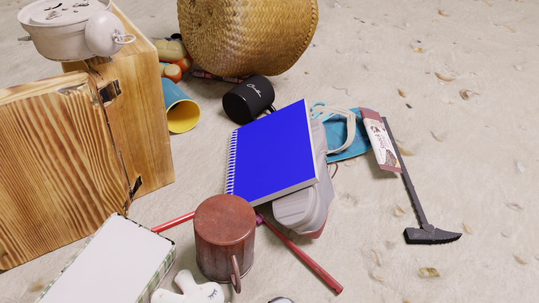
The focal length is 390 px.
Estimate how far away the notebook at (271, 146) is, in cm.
68.9
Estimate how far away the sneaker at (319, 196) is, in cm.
67.4
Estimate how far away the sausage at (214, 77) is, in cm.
93.1
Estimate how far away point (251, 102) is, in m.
0.787
